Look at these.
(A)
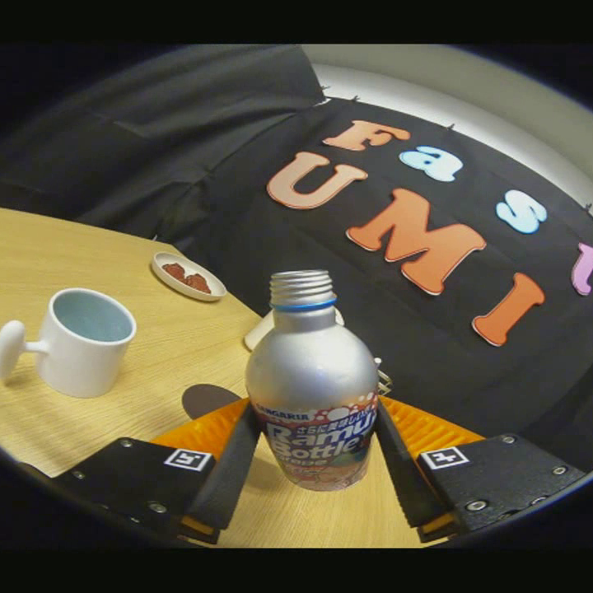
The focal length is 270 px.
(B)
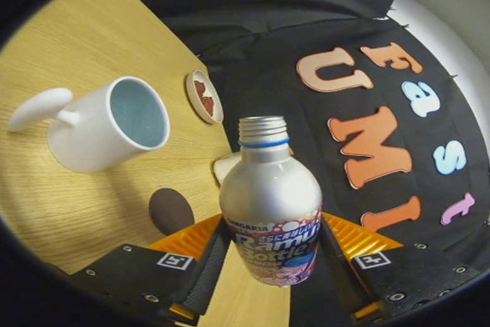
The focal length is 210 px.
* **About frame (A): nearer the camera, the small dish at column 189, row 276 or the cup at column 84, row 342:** the cup
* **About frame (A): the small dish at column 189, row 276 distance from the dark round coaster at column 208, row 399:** 37.0 cm
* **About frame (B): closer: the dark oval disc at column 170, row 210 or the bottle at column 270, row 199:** the bottle
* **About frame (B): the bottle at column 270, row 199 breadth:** 5.9 cm
